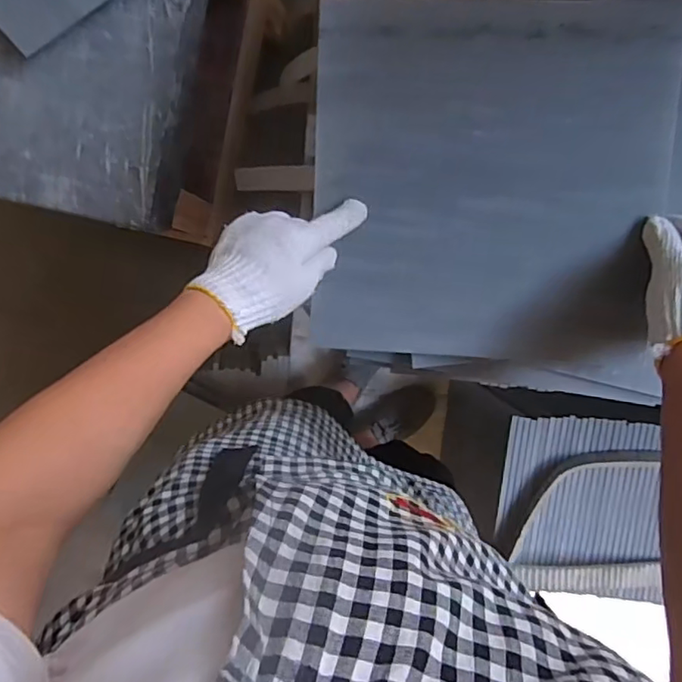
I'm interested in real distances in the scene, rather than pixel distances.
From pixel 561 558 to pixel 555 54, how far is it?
773 millimetres

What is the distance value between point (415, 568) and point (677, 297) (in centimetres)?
32.0

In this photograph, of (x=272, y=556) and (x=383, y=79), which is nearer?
(x=272, y=556)

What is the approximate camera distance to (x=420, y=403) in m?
1.181

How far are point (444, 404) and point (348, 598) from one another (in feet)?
3.407

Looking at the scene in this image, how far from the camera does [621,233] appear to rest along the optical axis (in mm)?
495

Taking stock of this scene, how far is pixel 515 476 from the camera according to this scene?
0.942m

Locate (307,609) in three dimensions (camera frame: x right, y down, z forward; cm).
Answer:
(-1.0, 8.6, 18.7)

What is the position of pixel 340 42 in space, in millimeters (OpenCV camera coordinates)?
(0, -255, 492)

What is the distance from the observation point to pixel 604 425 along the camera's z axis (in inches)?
35.61

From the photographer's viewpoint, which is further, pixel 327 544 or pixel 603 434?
pixel 603 434

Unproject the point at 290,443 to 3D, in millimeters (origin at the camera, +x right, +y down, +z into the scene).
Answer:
(-47, 98, 561)

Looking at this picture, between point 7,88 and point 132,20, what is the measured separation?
0.191m

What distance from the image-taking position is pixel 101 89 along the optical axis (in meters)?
0.781

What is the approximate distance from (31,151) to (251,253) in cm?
50.7

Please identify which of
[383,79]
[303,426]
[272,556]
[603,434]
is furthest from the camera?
[603,434]

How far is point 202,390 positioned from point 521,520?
0.604 metres

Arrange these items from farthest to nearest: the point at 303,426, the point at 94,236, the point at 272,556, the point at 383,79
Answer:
1. the point at 94,236
2. the point at 303,426
3. the point at 383,79
4. the point at 272,556

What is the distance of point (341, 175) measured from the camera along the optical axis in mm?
515

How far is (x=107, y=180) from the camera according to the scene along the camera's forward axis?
2.600 feet

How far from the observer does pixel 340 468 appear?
458 mm

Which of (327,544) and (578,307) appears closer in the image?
(327,544)

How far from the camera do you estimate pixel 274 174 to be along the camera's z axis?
0.996 metres
